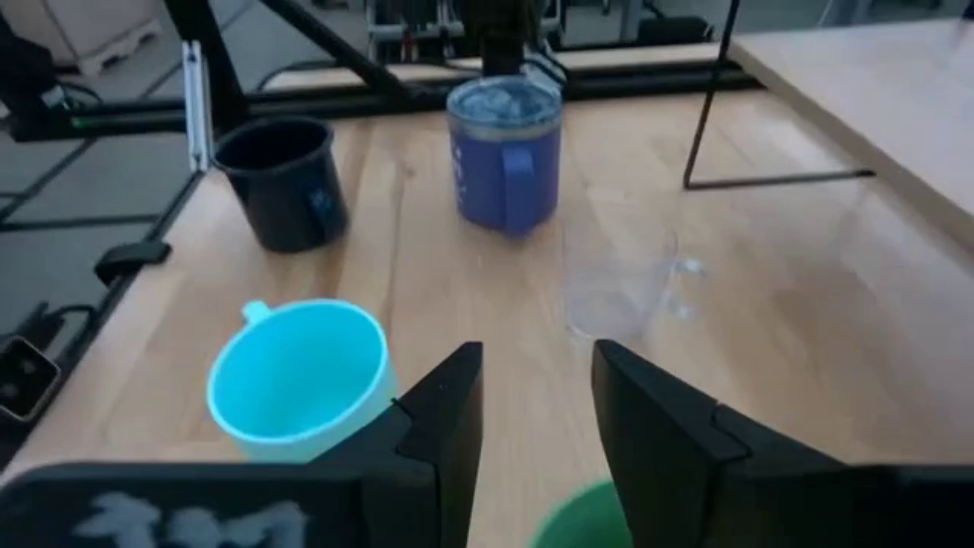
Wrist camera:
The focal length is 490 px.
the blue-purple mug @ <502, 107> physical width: 9cm.
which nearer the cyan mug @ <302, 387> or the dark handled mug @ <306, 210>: The cyan mug.
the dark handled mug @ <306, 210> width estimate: 8cm.
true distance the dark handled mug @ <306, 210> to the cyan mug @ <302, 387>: 18cm.
